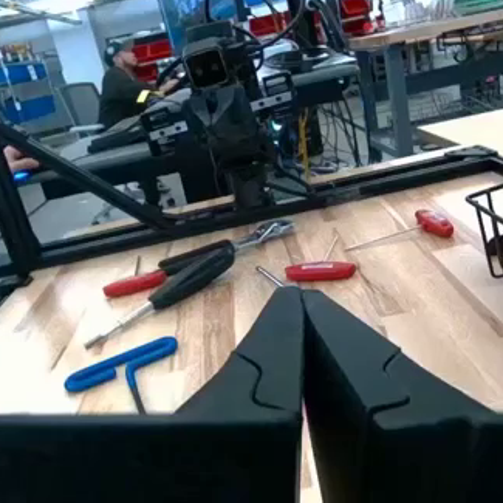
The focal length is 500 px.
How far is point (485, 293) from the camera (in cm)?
42.4
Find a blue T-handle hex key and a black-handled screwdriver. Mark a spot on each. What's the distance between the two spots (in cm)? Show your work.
Blue T-handle hex key: at (144, 355), depth ≈ 44.4 cm
Black-handled screwdriver: at (203, 271), depth ≈ 54.9 cm
Offset in the image plane ≈ 7.7 cm
Depth offset = 54.9 - 44.4 = 10.5 cm
Distance = √(offset in the image plane² + depth offset²) = √(7.7² + 10.5²) = 13.0 cm
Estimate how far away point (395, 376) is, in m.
0.066
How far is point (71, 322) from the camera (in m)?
0.533
